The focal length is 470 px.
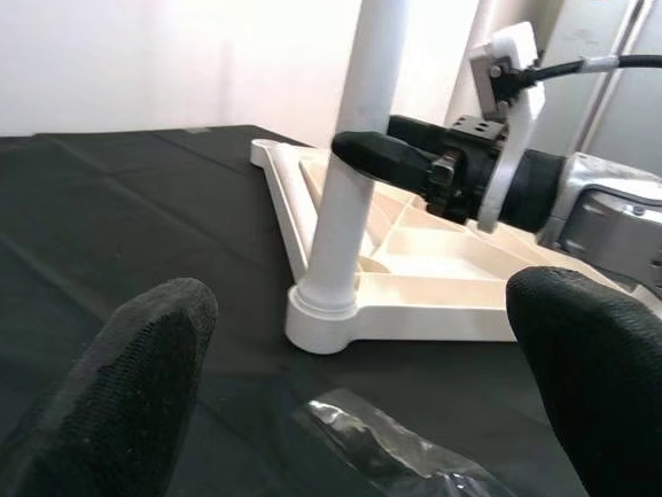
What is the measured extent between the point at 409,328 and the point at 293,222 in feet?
0.583

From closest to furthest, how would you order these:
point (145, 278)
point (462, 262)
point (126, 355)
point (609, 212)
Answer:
point (126, 355) → point (609, 212) → point (145, 278) → point (462, 262)

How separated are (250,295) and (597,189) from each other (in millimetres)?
277

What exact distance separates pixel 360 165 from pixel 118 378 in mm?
240

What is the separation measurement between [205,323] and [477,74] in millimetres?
244

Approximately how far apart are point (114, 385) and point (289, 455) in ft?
0.779

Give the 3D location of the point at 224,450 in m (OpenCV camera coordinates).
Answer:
(-0.061, 0.116, 0.270)

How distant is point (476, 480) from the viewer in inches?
11.40

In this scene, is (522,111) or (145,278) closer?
(522,111)

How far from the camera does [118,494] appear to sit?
0.062 m

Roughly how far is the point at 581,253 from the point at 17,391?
0.336m

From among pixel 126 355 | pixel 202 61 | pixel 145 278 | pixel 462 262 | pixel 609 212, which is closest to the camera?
pixel 126 355

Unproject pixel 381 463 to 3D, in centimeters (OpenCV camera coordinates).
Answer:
(3.1, 13.2, 28.9)

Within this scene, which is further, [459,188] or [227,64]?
[227,64]

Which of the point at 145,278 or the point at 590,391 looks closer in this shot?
the point at 590,391

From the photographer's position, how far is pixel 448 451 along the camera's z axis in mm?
305

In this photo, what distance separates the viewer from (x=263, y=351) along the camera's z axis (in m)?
0.352

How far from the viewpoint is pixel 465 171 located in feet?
0.912

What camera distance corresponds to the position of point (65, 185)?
1.718 feet

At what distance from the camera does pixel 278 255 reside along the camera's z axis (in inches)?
19.08

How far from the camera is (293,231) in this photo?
1.544ft

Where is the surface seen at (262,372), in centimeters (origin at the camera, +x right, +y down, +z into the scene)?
(-4.8, 8.7, 33.2)

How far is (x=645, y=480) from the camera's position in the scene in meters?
0.065
